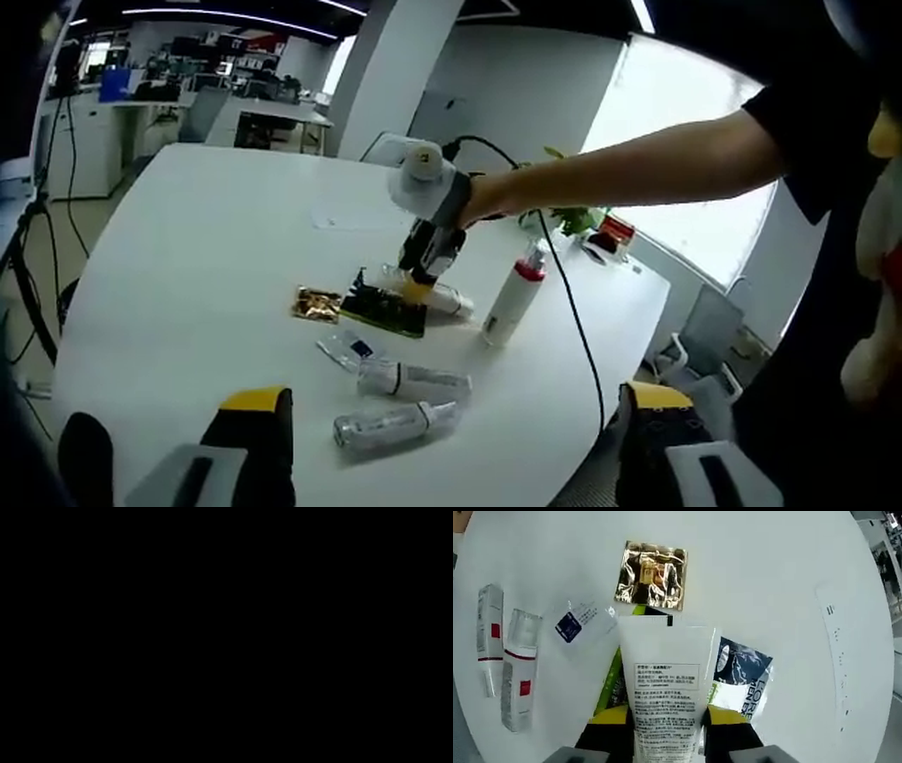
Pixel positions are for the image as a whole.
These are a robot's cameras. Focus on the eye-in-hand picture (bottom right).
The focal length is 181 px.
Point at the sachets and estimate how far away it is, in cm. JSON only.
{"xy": [652, 577], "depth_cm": 16.8}
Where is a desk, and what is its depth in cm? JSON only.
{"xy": [767, 534], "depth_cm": 19.6}
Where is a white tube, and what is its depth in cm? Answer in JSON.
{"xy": [666, 713], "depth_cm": 9.7}
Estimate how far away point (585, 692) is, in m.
0.148
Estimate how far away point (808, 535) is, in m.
0.213
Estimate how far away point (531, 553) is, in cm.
15.7
